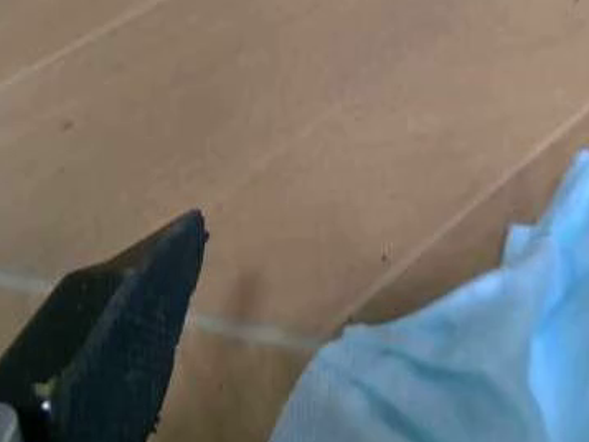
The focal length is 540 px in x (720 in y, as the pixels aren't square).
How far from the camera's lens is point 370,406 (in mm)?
154

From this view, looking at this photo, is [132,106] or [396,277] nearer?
[396,277]

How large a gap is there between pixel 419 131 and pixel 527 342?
2.79 inches

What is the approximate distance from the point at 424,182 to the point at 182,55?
0.347ft

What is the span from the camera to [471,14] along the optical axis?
0.216m

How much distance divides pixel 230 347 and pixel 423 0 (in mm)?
135

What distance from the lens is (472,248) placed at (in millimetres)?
172

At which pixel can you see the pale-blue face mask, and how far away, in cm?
(513, 429), 14.4 cm

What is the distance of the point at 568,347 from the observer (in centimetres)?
15.6

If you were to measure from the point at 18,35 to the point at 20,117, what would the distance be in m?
0.035

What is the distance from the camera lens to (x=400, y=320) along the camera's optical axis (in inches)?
6.45

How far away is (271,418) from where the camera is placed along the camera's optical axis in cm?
15.8

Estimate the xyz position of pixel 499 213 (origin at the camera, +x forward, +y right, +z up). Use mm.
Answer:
(176, 71, 2)

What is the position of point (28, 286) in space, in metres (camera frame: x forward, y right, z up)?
(0.187, -0.085, -0.016)

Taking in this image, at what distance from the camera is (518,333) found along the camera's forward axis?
154mm

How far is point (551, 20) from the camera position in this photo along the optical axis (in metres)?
0.211

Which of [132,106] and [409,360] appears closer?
[409,360]

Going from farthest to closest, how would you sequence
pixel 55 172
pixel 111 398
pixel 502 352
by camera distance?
pixel 55 172 > pixel 502 352 > pixel 111 398
